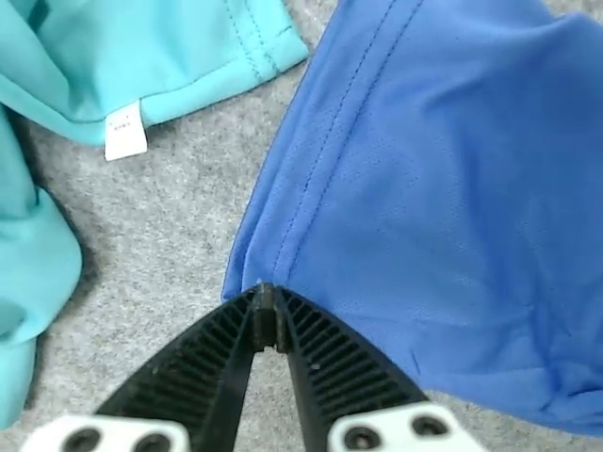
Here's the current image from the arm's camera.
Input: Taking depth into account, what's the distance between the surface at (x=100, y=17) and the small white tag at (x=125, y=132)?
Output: 4.0 cm
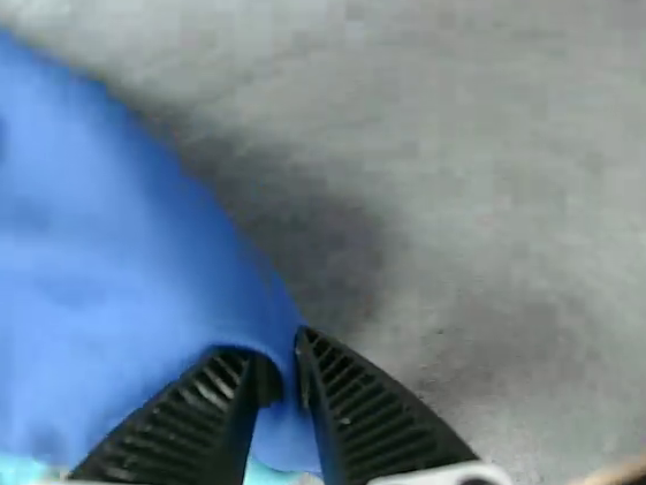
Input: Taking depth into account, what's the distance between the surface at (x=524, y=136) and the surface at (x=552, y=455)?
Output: 16.0 cm
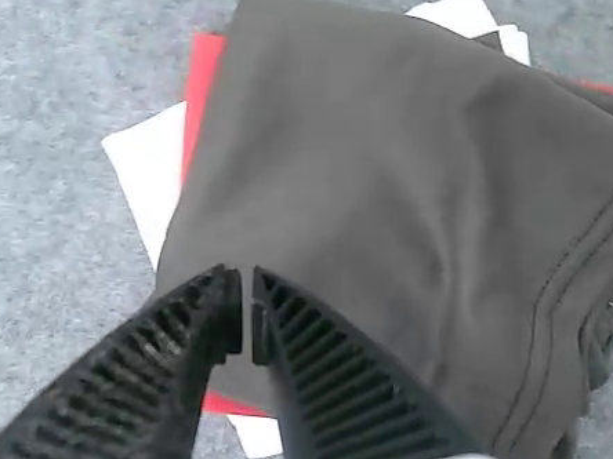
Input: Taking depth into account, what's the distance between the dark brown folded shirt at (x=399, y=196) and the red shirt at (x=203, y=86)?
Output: 8.7 cm
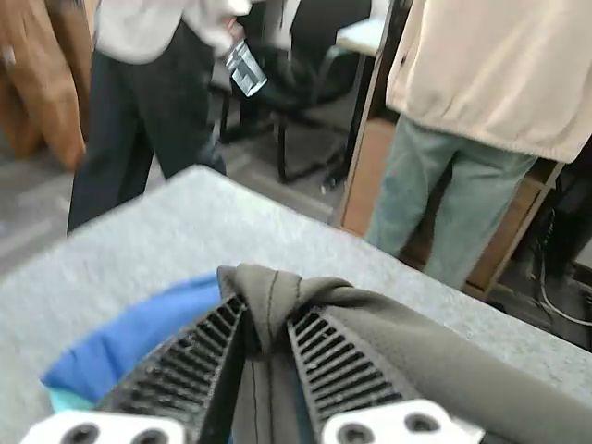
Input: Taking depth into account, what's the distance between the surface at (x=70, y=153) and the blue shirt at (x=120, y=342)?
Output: 184.1 cm
